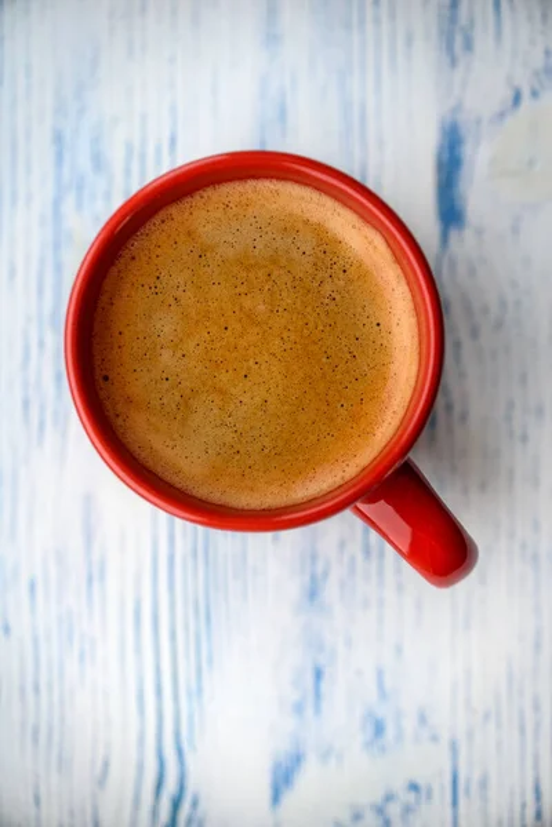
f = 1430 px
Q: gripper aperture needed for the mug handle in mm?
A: 15 mm
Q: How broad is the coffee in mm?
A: 74 mm
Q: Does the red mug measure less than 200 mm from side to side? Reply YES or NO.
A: YES
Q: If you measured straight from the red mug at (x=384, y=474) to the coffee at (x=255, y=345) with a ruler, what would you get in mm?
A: 44 mm
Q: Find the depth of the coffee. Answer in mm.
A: 327 mm
